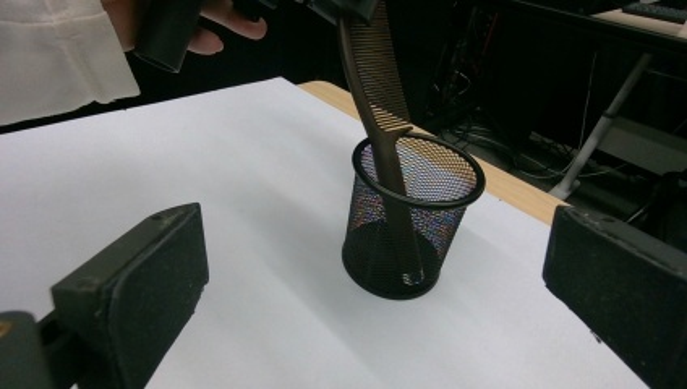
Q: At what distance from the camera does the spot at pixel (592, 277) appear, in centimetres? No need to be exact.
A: Around 7 centimetres.
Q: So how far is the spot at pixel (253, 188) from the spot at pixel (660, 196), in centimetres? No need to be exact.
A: Best guess: 91 centimetres.
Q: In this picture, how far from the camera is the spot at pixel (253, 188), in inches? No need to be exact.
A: I'd say 14 inches.
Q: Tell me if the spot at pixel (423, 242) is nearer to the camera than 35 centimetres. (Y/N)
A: Y.
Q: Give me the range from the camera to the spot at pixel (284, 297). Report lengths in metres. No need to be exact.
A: Estimated at 0.26 metres.
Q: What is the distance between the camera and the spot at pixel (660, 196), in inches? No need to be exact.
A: The depth is 31 inches.
